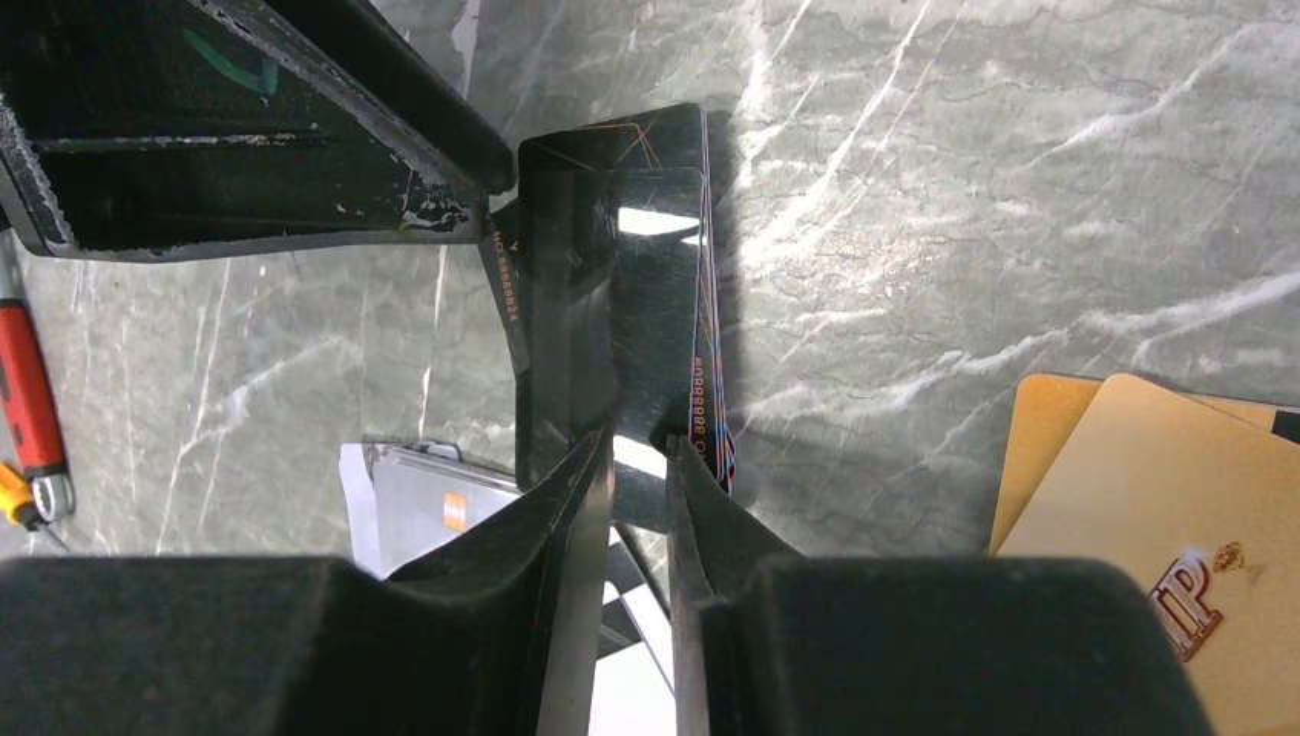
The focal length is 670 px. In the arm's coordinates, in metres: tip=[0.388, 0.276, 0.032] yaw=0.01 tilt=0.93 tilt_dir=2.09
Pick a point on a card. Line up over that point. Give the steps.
Card: pixel (1167, 499)
Going straight down, the gripper lands at: (682, 434)
Offset right in the picture: about 0.097 m
Offset up in the picture: about 0.001 m
Picture right, in the arm's axes = (cos(yaw), sin(yaw)) = (cos(0.01), sin(0.01)) = (1.000, 0.010)
Picture up, in the arm's axes = (-sin(yaw), cos(yaw)) = (-0.010, 1.000)
Move = offset right * picture right + offset up * picture up = 0.097 * (1.000, 0.010) + 0.001 * (-0.010, 1.000) = (0.097, 0.002) m
Goal = tip + move = (0.388, 0.276) + (0.097, 0.002) = (0.485, 0.278) m
Length of the move = sqrt(0.097^2 + 0.002^2) = 0.097 m
Lined up already (within 0.02 m)? 0.097 >= 0.02, so no
